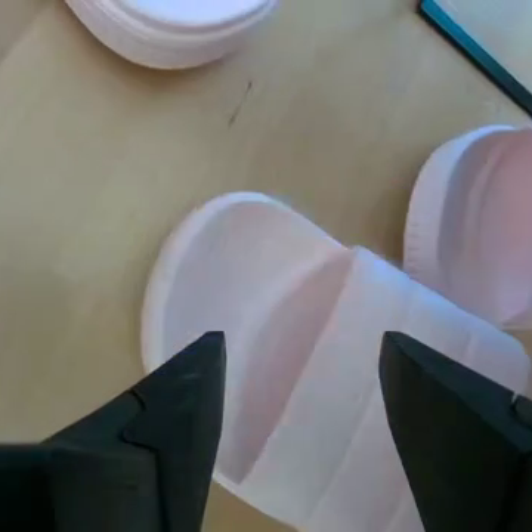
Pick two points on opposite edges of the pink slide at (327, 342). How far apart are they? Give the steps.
Real size: about 8.5 cm
Edge pixels: (236, 494), (380, 257)
Apparent size = sqrt((380 - 236)^2 + (494 - 257)^2) = 277 px
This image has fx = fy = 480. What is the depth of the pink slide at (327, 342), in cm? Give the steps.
Distance from the camera = focal length * real size / apparent size = 480 * 8.5 / 277 = 14.7 cm
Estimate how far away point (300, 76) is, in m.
0.208
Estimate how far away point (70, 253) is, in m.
0.161
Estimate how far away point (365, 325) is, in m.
0.150
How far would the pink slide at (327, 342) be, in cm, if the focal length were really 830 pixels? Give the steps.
Distance from the camera = focal length * real size / apparent size = 830 * 8.5 / 277 = 25.5 cm
